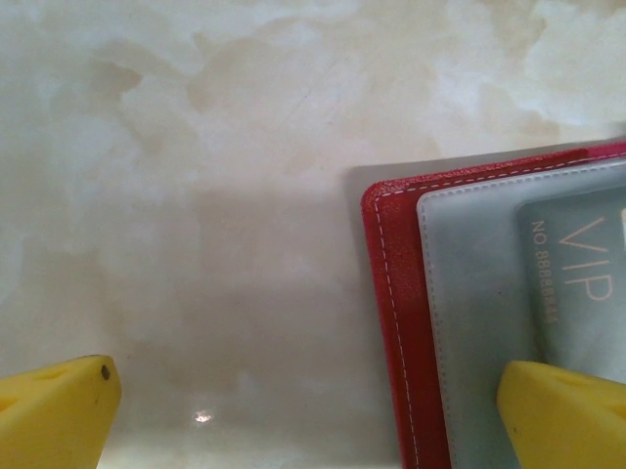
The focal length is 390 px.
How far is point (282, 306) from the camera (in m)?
0.100
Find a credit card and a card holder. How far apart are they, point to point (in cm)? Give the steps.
Credit card: pixel (572, 234), depth ≈ 9.1 cm
Card holder: pixel (389, 202), depth ≈ 9.5 cm
Gap across the image ≈ 4.4 cm
Depth gap = 9.5 − 9.1 = 0.4 cm
Total distance = √(gap across the image² + depth gap²) = √(4.4² + 0.4²) = 4.4 cm
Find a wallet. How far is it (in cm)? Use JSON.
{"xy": [499, 258], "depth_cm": 9.2}
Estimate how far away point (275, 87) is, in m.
0.097
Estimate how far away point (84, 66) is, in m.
0.097
